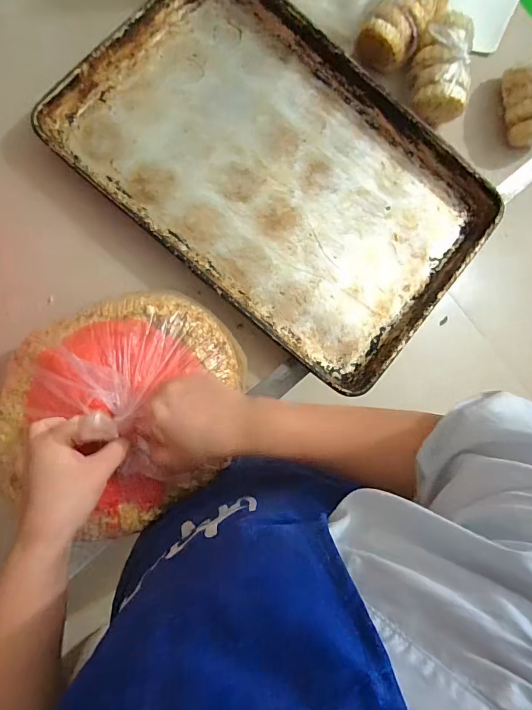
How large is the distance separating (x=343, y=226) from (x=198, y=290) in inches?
9.79

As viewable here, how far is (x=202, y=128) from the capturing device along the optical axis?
23.80 inches

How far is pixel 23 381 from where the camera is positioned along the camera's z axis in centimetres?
44.1

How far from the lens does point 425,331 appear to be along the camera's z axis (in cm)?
145.4

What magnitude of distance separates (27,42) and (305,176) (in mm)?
487

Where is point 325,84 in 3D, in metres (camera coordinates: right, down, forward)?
(0.097, -0.441, 0.634)

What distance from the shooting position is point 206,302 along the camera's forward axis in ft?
1.949

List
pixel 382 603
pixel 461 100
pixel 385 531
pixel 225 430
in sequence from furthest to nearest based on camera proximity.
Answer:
pixel 461 100 → pixel 225 430 → pixel 385 531 → pixel 382 603

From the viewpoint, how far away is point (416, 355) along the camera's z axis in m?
1.458

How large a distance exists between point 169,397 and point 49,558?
15.7 cm

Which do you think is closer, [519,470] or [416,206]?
[519,470]

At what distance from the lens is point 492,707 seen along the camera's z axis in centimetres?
14.4

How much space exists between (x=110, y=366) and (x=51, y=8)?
2.033 feet

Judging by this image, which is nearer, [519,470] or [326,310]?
[519,470]

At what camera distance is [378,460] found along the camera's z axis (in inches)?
14.15

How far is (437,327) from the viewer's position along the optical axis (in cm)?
146.3

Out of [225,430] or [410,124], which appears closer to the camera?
[225,430]

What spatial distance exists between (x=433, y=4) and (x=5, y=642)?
0.927 meters

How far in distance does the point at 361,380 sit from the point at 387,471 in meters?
0.238

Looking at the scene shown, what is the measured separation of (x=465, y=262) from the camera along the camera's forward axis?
1.953 feet

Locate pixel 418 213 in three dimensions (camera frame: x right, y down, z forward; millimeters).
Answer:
(244, -228, 630)

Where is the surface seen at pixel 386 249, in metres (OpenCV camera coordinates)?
(0.191, -0.168, 0.626)

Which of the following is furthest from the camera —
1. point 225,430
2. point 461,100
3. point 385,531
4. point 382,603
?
point 461,100
